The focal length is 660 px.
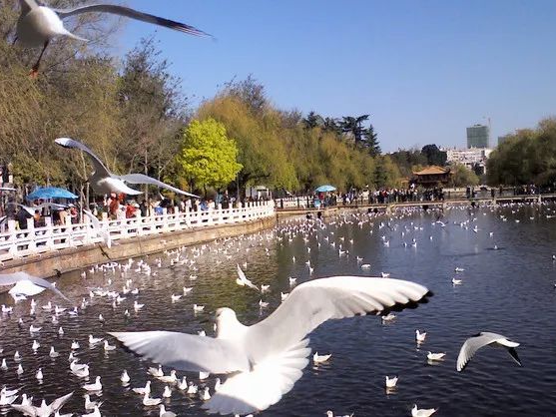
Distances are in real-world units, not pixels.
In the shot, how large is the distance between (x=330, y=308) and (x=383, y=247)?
21880 millimetres

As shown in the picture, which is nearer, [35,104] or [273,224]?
[35,104]

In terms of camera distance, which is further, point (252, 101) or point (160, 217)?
point (252, 101)

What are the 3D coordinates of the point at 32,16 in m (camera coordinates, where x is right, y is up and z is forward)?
(-1.63, 1.28, 4.44)

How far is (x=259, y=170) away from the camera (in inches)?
1870

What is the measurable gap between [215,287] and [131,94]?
25287 mm

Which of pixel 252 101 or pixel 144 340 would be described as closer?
pixel 144 340

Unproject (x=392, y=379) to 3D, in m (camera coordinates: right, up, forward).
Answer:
(1.52, -2.27, 8.70)

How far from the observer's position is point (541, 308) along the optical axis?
41.1 feet

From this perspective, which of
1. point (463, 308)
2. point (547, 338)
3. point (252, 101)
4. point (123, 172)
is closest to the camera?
point (547, 338)

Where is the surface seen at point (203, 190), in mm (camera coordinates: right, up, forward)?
(-5337, 1319, 47305)

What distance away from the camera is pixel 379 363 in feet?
31.8

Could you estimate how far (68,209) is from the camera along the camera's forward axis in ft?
78.8

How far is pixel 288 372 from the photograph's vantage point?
393 cm

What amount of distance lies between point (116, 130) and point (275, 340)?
24.9 m

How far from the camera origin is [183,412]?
8192 mm

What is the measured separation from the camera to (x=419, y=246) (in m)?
24.8

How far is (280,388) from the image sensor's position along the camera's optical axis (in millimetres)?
3852

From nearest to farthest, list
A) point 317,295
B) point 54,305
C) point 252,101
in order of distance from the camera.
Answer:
point 317,295, point 54,305, point 252,101

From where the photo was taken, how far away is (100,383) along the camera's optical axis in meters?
9.23

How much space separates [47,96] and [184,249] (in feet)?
27.4

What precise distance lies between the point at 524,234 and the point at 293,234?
10501mm

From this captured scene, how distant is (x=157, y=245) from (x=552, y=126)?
53113 millimetres
